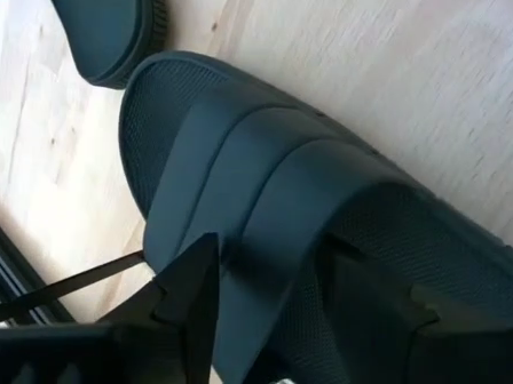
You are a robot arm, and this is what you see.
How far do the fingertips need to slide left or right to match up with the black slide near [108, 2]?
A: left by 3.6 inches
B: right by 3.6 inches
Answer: A: left by 3.6 inches
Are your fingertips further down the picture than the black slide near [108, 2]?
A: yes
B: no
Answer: A: yes
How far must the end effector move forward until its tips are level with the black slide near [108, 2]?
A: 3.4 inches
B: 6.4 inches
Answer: B: 6.4 inches
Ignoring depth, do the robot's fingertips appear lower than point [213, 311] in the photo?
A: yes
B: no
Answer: B: no
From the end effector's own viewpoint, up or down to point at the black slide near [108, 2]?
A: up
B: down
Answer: A: up
